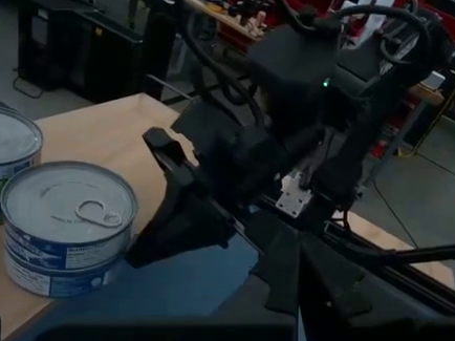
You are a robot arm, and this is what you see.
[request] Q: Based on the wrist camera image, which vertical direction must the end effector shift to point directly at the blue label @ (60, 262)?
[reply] down
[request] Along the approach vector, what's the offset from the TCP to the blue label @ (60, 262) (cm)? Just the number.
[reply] 9.9
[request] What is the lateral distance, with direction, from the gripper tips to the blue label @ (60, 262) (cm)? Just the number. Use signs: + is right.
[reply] -15.2
